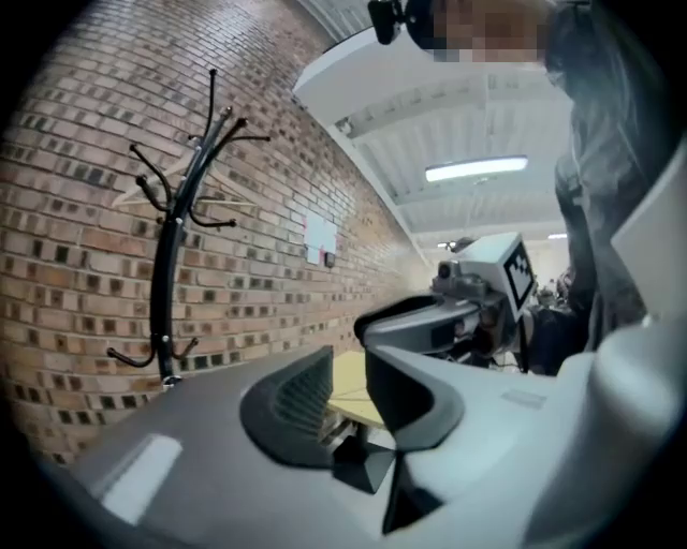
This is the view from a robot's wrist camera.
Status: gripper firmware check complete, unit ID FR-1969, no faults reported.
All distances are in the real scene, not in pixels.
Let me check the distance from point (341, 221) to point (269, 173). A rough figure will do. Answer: About 63 cm.
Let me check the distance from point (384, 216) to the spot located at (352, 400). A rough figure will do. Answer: About 209 cm.
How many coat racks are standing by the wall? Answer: There is one coat rack by the wall.
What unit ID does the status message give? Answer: FR-1969
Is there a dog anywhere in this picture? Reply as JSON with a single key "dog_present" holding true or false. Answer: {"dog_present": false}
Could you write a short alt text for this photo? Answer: Fisheye view past dark gripper jaws toward a brick wall, with a person in dark clothing on the right.
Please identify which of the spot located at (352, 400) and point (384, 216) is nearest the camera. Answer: The spot located at (352, 400).
